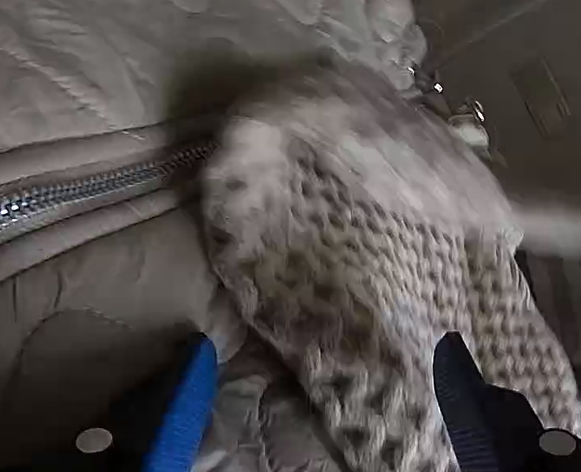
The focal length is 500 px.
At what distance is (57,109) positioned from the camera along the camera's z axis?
8.8cm

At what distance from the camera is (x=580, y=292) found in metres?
0.776

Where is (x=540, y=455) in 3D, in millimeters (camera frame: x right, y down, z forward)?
(43, 38, 73)

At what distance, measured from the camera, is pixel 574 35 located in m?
0.896

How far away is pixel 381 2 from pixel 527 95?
0.858 m

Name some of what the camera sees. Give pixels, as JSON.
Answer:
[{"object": "blurred beige knitted sweater sleeve", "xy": [382, 302]}]

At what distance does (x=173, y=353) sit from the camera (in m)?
0.108

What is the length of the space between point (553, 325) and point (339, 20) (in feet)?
2.445

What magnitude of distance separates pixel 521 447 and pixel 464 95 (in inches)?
43.08

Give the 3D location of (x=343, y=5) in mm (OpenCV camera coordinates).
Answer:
(27, -124, 249)

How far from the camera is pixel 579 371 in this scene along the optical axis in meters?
0.647

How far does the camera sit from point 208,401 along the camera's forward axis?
0.105m

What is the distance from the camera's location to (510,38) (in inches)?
37.94

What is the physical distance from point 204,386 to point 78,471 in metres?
0.040

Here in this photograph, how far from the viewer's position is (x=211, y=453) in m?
0.101
